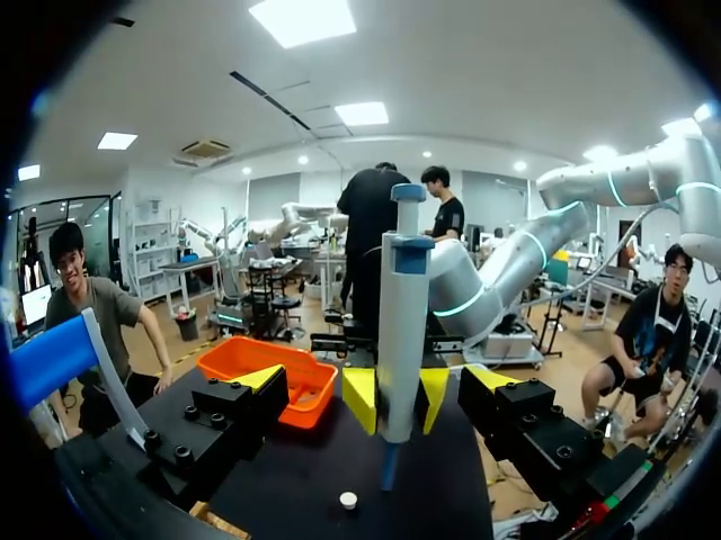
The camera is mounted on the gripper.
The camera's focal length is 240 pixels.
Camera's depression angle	10 deg
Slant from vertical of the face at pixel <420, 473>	90 deg
